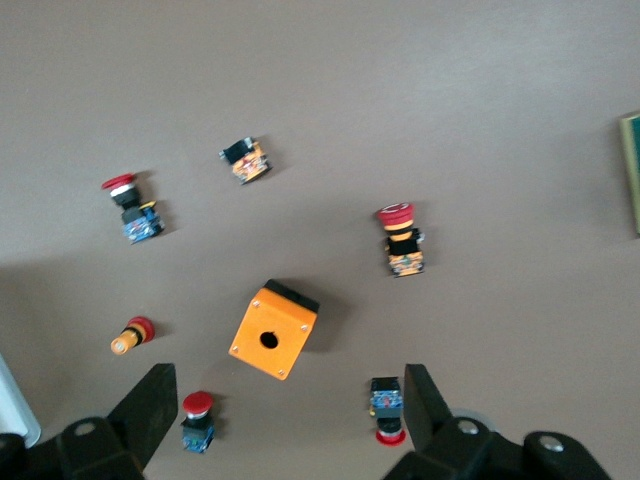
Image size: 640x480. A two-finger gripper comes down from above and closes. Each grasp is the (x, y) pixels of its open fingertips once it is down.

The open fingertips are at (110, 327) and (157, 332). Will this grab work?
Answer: Yes

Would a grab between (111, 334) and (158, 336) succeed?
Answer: Yes

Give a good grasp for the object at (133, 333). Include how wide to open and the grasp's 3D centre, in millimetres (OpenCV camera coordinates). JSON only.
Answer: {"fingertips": [[122, 319], [147, 348]], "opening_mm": 49, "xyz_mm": [-247, 118, 506]}

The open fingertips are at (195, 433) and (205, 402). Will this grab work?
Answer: No

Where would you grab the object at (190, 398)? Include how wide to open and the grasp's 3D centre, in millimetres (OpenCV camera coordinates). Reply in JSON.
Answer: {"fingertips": [[181, 413], [219, 421]], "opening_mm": 57, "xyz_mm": [-171, 243, 539]}

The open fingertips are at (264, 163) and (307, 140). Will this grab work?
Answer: No

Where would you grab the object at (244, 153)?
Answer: [[231, 171], [271, 147]]

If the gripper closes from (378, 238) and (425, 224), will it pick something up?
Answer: Yes

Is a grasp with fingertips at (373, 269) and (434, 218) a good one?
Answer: Yes

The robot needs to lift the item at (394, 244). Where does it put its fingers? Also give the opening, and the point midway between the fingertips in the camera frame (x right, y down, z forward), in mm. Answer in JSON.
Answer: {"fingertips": [[376, 243], [432, 231]], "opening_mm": 61, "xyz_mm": [90, -8, 430]}

